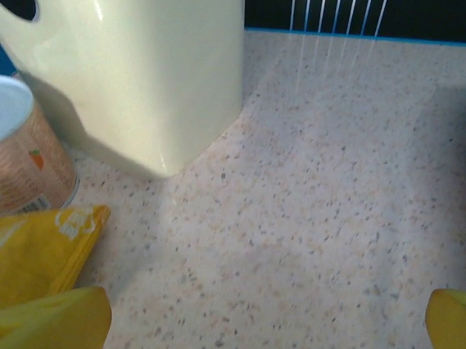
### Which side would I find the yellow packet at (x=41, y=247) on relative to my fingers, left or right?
left

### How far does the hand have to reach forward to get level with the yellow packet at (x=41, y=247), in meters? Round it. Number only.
0.05

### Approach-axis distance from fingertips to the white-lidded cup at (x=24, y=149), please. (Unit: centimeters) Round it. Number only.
9

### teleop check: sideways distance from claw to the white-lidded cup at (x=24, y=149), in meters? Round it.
left by 0.13

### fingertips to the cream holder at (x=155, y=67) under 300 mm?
Yes.

